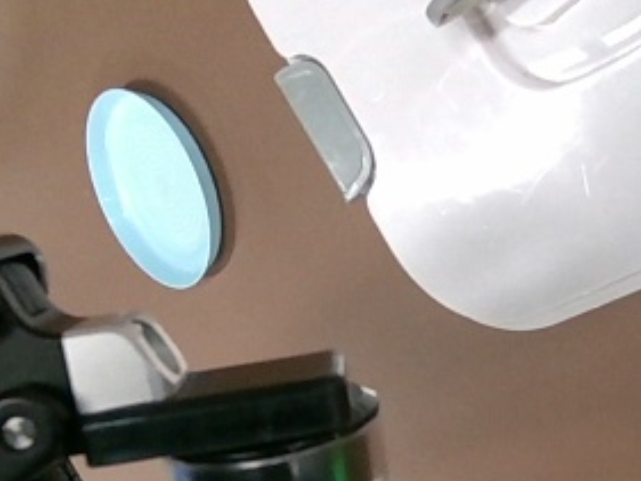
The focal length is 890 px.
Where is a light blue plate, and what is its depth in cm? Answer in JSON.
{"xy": [158, 194], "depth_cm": 79.6}
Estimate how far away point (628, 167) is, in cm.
29.6
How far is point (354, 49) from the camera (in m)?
0.355
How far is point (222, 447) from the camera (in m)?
0.129
